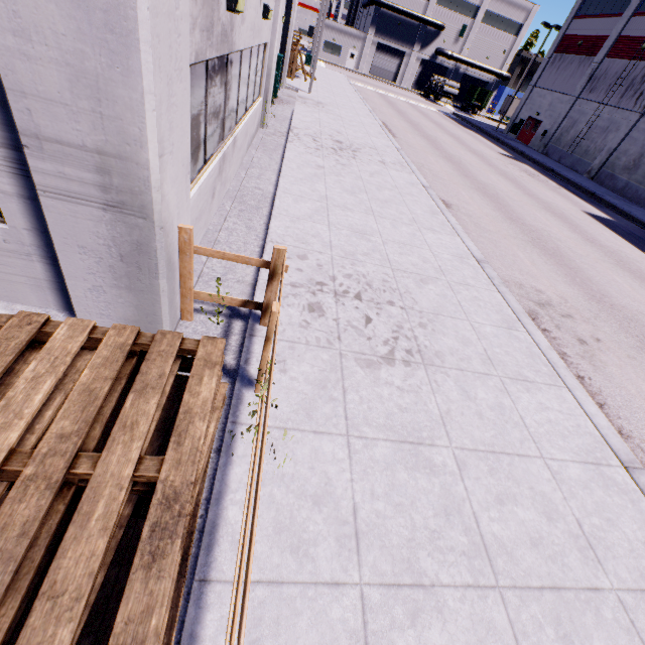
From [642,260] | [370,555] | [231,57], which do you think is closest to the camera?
[370,555]

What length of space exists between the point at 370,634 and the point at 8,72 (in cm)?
460

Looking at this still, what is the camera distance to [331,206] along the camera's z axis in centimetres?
801

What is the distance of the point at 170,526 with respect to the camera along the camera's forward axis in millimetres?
1527

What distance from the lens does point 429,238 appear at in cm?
816

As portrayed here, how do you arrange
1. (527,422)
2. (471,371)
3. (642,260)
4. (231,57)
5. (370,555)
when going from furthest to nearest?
(642,260)
(231,57)
(471,371)
(527,422)
(370,555)

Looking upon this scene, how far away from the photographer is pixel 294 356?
13.4 feet

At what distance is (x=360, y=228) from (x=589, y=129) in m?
34.3

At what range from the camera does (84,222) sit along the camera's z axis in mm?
2834

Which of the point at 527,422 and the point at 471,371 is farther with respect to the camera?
the point at 471,371

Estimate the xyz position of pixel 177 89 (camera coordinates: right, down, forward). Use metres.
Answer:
(-1.21, -1.95, 2.69)

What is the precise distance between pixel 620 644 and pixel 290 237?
254 inches

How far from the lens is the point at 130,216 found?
2809 millimetres

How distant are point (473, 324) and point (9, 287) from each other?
651 centimetres

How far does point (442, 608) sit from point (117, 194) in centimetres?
426

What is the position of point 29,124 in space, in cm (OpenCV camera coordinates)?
(-212, -143, 233)

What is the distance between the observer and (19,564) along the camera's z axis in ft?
4.33

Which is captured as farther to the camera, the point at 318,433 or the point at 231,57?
the point at 231,57

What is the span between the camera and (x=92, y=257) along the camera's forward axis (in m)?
3.07

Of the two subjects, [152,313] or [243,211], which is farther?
[243,211]

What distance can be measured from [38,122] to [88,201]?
0.58m

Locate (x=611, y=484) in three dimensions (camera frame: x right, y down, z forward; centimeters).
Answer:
(350, 196, 391)

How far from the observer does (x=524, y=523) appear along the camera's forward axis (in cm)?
325
